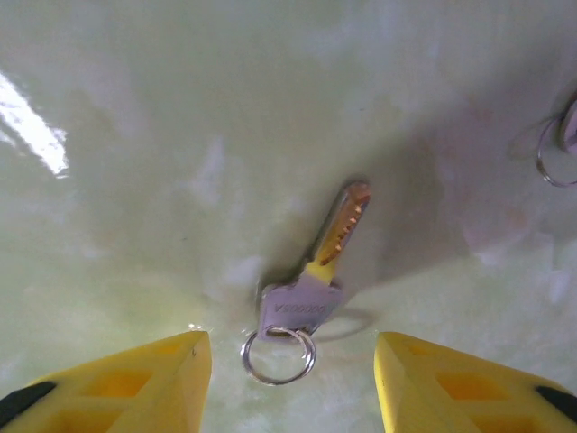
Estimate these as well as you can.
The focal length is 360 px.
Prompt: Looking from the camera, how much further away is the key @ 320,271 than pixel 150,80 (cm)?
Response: 3.1 cm

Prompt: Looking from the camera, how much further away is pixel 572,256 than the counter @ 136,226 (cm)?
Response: 4.2 cm

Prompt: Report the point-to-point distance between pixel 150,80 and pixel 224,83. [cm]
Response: 1.3 cm

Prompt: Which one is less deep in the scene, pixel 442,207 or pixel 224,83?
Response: Pixel 224,83

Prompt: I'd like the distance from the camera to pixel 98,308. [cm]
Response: 8.5 cm

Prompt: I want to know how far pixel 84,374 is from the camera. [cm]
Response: 6.8 cm

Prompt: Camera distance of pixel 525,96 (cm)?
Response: 7.8 cm

